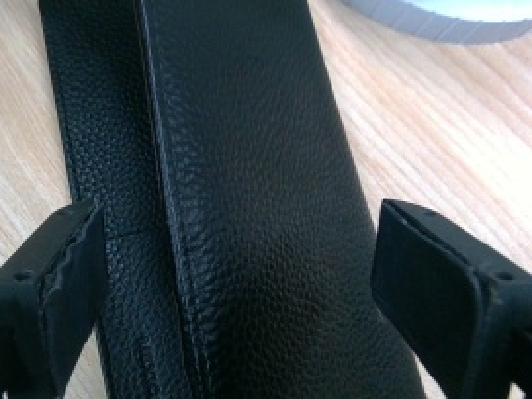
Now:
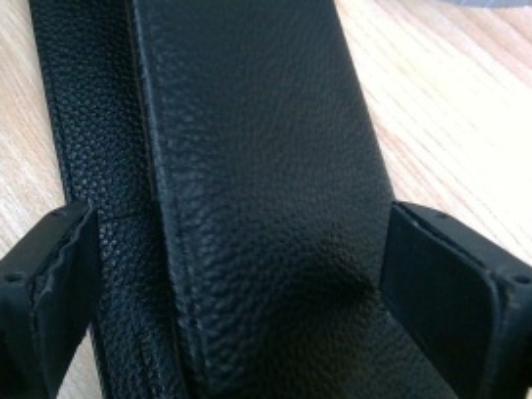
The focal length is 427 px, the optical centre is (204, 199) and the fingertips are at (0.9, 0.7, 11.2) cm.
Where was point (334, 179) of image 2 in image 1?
[316, 204]
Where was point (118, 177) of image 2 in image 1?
[122, 198]
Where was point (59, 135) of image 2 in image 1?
[70, 160]
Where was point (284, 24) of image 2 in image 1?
[274, 65]
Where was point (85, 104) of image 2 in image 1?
[93, 132]
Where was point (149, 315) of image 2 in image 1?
[149, 323]
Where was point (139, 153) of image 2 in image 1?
[142, 176]
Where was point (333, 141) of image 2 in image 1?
[316, 169]
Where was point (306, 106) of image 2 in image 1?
[292, 138]
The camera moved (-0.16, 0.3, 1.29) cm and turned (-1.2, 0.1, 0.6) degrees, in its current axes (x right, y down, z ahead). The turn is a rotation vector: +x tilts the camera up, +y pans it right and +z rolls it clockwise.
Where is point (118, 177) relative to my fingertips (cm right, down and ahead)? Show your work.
Same point in image 1: (122, 198)
Lens distortion: small
Without the rotation = (122, 198) rotated by (1.2, -0.1, -0.6) degrees = (121, 190)
Shift in y = 190 - 177 = 13 px
Pixels from centre = 190 - 199 = -9 px
Depth = (focal length * move down - pixels from centre * move ahead) / shift = (427 * 0.3 - (-9) * 1.29) / 13 = (128.1 - (-11.61)) / 13 = 139.71 / 13 = 10.7 cm
Right of the camera = (x - centre x) * depth / focal length = (118 - 204) * 10.7 / 427 = -2.2 cm
Down from the camera = (y - centre y) * depth / focal length = (177 - 199) * 10.7 / 427 = -0.6 cm
From the fingertips = (right, down, depth) - fingertips = (-2.2, -0.6, 10.7) - (0.9, 0.7, 11.2) = (-3.1, -1.3, -0.5) cm
Between the fingers? maybe
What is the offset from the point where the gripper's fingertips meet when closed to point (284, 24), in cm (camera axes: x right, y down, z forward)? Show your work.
Same point in image 1: (274, 65)
Lens distortion: small
Without the rotation = (274, 65) rotated by (1.2, -0.1, -0.6) degrees = (272, 54)
Shift in y = 54 - 24 = 30 px
Pixels from centre = 54 - 199 = -145 px
Depth = (focal length * move down - pixels from centre * move ahead) / shift = (427 * 0.3 - (-145) * 1.29) / 30 = (128.1 - (-187.05)) / 30 = 315.15 / 30 = 10.5 cm
Right of the camera = (x - centre x) * depth / focal length = (284 - 204) * 10.5 / 427 = 2.0 cm
Down from the camera = (y - centre y) * depth / focal length = (24 - 199) * 10.5 / 427 = -4.3 cm
From the fingertips = (right, down, depth) - fingertips = (2.0, -4.3, 10.5) - (0.9, 0.7, 11.2) = (1.1, -5.0, -0.7) cm
Between the fingers? no
